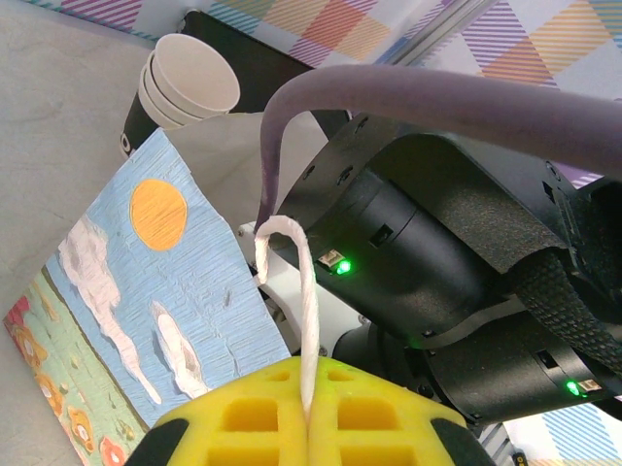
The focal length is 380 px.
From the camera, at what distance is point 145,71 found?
0.35m

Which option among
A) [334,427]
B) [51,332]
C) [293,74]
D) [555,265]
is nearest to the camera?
[334,427]

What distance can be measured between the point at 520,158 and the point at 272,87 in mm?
520

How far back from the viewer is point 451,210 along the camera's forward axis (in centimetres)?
9.3

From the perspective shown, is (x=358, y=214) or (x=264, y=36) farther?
(x=264, y=36)

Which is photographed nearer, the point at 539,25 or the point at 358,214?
the point at 358,214

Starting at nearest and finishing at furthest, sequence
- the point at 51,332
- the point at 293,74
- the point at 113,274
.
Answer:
1. the point at 113,274
2. the point at 51,332
3. the point at 293,74

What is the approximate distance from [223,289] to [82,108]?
39.6cm

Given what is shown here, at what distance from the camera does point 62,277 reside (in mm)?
213

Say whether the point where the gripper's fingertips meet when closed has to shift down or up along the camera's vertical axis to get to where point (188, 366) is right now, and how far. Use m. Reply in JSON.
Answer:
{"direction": "down", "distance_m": 0.022}

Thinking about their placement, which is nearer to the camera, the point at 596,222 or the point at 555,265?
the point at 555,265

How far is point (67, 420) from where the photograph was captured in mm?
284

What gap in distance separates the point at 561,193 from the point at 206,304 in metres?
0.12

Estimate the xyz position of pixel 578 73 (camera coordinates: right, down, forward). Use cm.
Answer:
(44.9, -26.5, 62.0)

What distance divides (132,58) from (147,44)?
0.07m

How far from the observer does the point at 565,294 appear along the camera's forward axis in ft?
0.30

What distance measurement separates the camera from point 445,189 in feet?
0.30

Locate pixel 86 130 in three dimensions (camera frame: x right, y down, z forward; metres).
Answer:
(-0.243, -0.115, 0.419)

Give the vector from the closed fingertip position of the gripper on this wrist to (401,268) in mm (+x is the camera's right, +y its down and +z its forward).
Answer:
(25, -26, 9)

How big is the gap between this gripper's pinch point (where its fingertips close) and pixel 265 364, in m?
0.05

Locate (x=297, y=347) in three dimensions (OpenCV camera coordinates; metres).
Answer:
(-0.004, 0.054, 0.181)

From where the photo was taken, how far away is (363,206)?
0.09 metres

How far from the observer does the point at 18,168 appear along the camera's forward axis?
358 mm

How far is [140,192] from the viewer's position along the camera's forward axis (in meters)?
0.15

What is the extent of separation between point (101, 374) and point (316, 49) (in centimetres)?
66.7

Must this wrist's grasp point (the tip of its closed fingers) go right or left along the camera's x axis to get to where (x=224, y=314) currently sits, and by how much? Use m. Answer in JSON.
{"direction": "left", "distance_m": 0.031}

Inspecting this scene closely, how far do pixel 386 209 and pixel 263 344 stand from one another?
0.07 metres
